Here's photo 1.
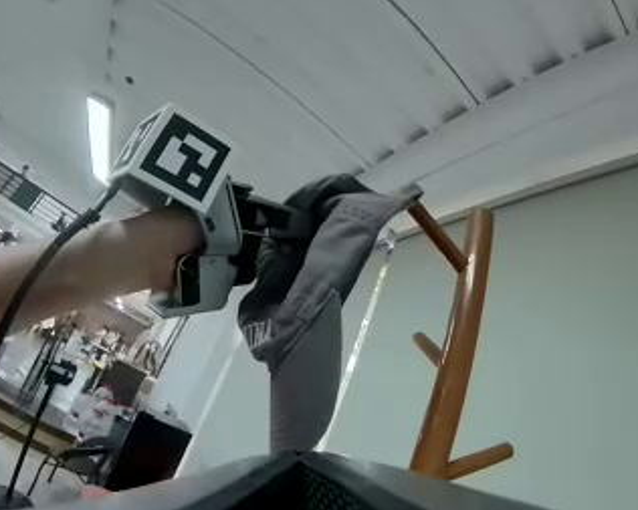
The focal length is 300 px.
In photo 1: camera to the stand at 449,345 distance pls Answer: 0.29 m
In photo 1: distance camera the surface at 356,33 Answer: 1.26 m
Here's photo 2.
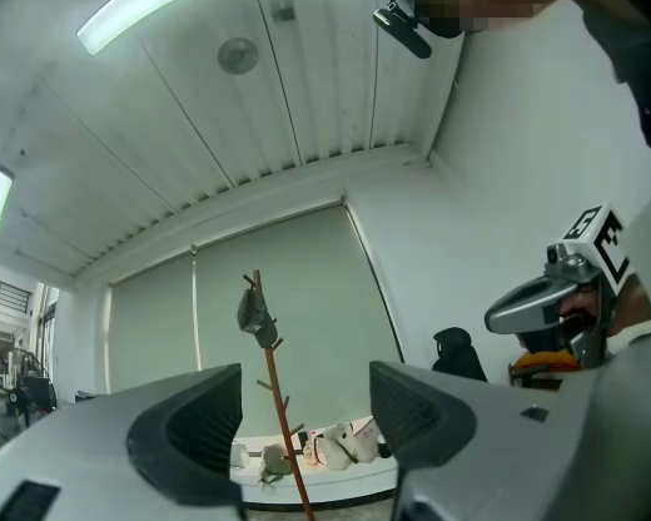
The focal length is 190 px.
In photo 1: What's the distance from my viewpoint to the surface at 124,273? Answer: 0.21 m
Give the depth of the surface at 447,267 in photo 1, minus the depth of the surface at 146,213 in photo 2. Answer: -0.21 m
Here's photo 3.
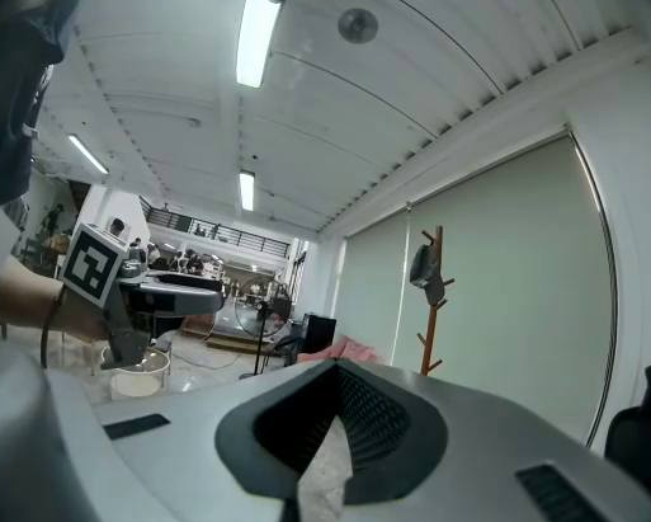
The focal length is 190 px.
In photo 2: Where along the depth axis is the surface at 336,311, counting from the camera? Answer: 1.53 m
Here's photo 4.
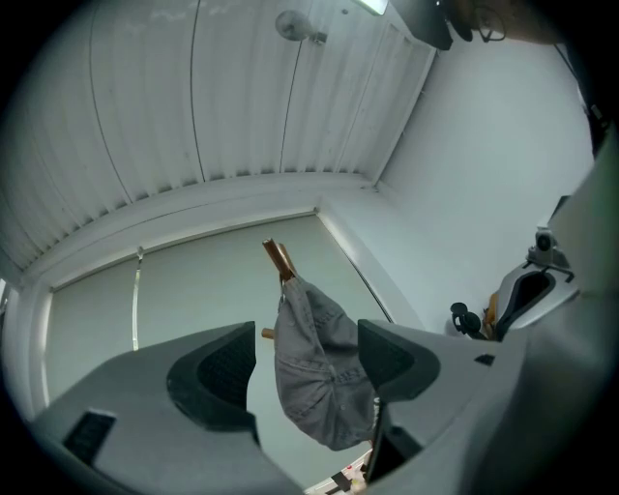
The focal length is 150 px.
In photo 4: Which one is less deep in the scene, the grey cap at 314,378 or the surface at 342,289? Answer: the grey cap at 314,378
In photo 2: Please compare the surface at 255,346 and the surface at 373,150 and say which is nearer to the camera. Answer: the surface at 255,346
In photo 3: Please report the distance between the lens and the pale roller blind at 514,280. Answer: 0.93 m
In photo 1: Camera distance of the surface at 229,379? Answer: 2.45 m
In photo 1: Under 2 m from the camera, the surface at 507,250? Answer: yes
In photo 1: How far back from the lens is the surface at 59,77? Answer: 1.91 m
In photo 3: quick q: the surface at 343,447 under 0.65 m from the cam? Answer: no
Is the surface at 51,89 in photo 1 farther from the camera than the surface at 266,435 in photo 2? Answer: yes
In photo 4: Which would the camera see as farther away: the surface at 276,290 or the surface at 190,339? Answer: the surface at 276,290
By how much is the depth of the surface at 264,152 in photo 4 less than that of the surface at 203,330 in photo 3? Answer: 2.38 m
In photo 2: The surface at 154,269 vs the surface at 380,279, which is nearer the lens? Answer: the surface at 380,279
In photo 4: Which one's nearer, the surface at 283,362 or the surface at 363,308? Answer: the surface at 283,362
